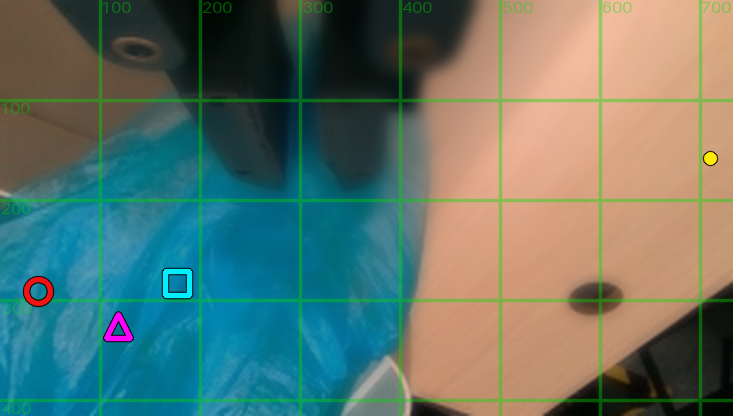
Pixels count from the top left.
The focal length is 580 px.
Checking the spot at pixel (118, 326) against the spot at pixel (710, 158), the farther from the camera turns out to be the spot at pixel (710, 158).
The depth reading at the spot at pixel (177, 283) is 125mm.
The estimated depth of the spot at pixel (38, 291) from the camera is 128mm.
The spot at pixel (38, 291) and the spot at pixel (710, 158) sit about 461mm from each other.
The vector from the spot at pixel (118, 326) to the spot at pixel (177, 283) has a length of 21mm.
